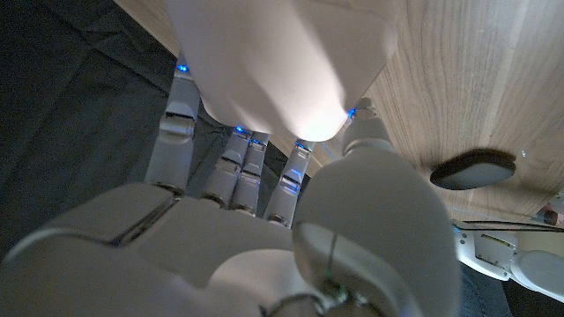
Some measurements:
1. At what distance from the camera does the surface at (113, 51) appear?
approx. 51 cm
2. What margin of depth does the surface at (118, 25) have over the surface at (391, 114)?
approx. 12 cm
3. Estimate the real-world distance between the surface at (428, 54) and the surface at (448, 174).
approx. 28 cm
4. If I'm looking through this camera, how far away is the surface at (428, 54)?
approx. 25 cm
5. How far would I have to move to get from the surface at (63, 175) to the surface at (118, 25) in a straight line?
approx. 39 cm
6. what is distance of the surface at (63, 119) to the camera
approx. 49 cm
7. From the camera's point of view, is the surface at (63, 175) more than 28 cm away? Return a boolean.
true
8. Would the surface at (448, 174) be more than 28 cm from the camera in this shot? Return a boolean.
true
